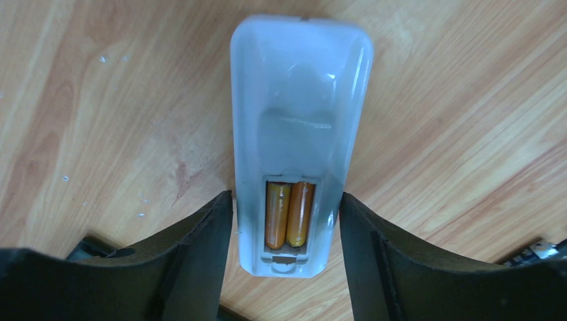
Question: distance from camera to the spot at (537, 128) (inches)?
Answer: 5 in.

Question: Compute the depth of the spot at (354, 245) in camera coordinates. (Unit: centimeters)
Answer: The depth is 11 cm.

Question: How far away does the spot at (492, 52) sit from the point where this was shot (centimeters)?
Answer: About 12 cm from the camera.

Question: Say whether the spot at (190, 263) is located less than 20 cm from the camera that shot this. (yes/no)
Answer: Yes

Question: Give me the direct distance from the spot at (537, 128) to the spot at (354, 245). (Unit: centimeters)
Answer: About 11 cm apart.

